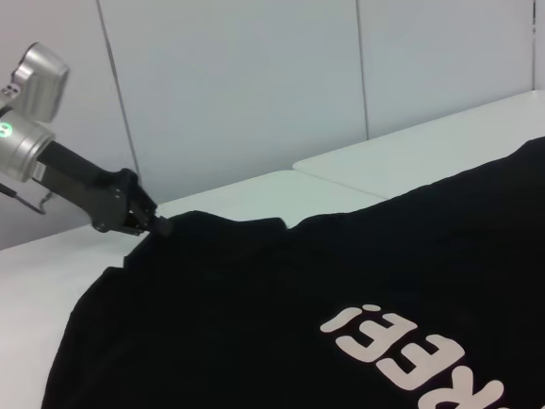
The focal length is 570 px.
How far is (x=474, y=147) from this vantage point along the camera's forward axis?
815 millimetres

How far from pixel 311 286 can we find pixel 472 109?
68.1 centimetres

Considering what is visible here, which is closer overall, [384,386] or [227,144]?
[384,386]

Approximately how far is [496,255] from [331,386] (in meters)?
0.212

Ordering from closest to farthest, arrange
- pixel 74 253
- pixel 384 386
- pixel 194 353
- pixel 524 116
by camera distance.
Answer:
1. pixel 384 386
2. pixel 194 353
3. pixel 74 253
4. pixel 524 116

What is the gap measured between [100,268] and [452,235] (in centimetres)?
36.3

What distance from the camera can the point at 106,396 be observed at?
38.6cm

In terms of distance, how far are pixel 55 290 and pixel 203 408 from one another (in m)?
0.282

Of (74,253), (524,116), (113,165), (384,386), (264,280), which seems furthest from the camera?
(524,116)

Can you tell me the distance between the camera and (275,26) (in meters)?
0.853

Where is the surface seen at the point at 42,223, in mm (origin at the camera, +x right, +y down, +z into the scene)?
(-315, 26, 791)

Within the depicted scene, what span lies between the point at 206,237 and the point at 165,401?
254mm

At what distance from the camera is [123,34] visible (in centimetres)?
77.0

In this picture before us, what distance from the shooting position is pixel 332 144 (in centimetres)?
94.9

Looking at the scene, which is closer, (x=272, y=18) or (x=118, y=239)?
(x=118, y=239)

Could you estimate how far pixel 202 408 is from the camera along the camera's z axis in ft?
1.185

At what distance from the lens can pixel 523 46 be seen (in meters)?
1.060

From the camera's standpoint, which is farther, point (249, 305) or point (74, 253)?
point (74, 253)

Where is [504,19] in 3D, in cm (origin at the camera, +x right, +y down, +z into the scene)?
(41.5, -33.1, 102.5)

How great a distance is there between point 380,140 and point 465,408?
2.134ft

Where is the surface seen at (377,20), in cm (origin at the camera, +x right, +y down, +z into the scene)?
(16.9, -29.7, 92.0)

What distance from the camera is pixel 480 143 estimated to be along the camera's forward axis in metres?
0.830

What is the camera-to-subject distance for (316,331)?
426 millimetres
